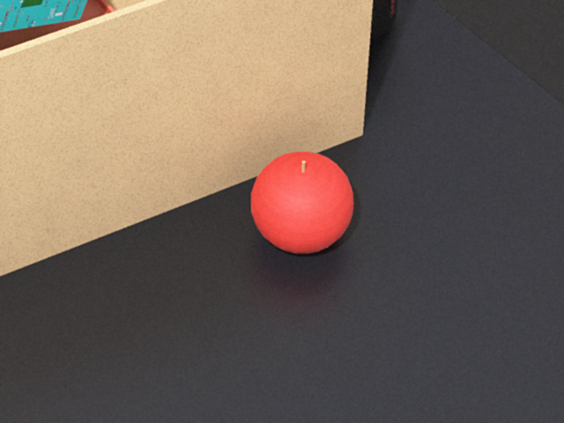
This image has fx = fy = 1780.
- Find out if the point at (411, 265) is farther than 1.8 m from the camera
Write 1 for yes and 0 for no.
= 0
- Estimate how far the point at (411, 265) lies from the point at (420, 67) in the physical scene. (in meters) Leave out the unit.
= 0.21
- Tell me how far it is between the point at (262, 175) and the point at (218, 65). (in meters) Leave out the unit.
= 0.09
